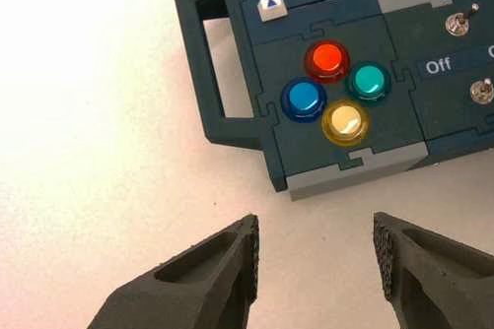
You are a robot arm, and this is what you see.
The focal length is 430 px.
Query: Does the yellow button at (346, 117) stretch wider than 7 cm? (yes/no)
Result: No.
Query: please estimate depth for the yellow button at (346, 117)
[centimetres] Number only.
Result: 29.5
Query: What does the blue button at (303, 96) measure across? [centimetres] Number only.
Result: 3.0
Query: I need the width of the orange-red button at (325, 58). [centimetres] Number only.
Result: 3.2
